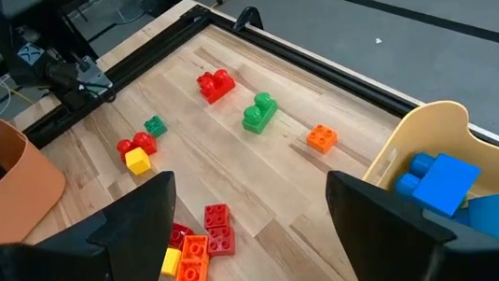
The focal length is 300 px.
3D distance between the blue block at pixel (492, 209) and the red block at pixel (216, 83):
43.1 cm
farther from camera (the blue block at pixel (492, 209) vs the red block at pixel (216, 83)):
The red block
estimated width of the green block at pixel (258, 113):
3.9 cm
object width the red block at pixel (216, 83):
6.2 cm
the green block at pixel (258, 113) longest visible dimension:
6.6 cm
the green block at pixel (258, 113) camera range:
49.0 cm
